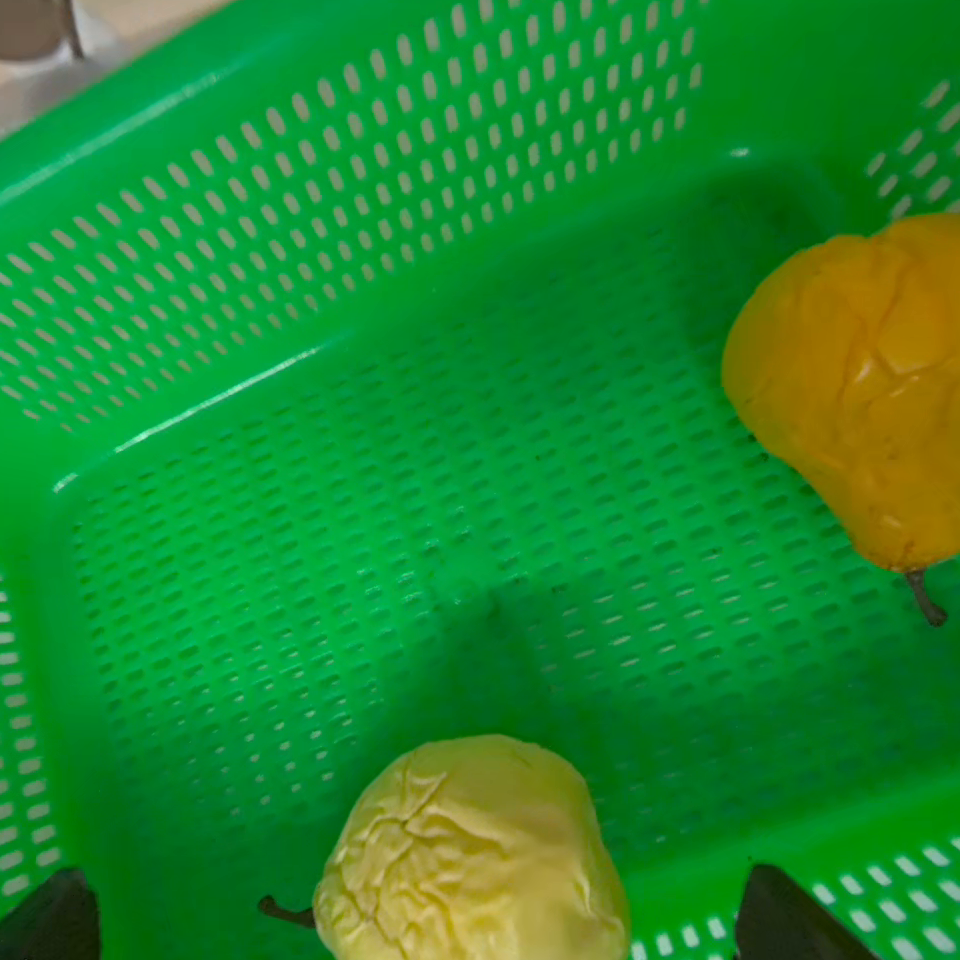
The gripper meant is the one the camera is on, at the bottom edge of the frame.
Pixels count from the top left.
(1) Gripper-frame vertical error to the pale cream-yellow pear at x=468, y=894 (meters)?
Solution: down 0.049
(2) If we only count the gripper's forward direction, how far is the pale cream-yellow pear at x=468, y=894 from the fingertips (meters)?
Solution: 0.038
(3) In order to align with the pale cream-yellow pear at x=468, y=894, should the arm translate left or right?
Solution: right
